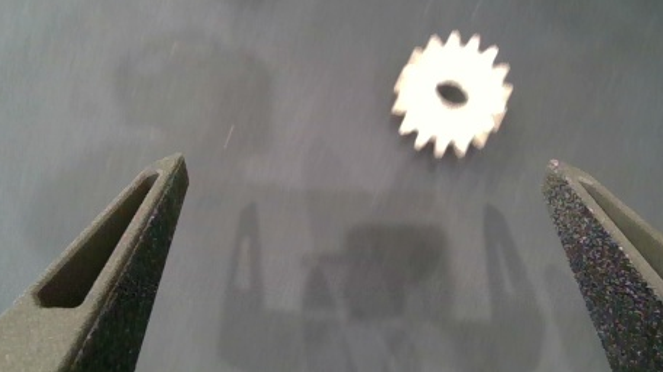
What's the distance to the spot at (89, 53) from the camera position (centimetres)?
20.9 centimeters

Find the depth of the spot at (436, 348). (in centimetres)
19.1 centimeters

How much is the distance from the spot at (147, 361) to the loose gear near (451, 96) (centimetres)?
16.3 centimeters

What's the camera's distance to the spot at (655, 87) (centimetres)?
20.2 centimeters

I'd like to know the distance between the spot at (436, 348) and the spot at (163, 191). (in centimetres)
13.4 centimeters

